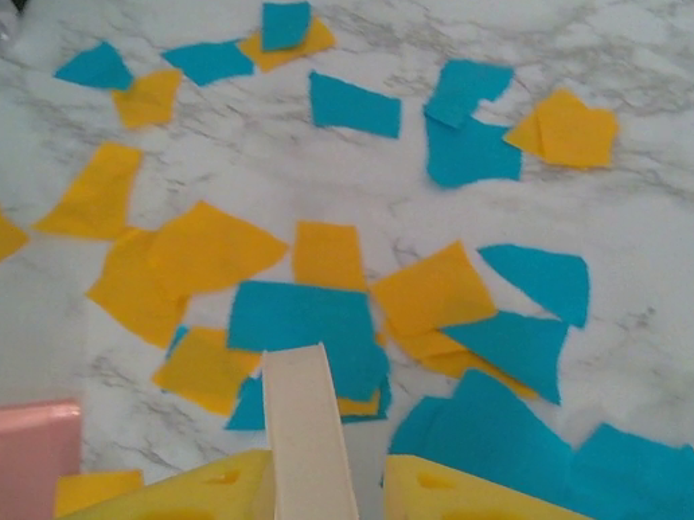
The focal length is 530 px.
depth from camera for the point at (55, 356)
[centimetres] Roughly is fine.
28
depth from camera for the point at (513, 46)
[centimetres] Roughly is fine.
40
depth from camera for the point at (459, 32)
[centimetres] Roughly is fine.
40
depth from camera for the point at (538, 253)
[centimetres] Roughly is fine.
31
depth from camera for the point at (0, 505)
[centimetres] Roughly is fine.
24
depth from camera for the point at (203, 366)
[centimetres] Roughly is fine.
28
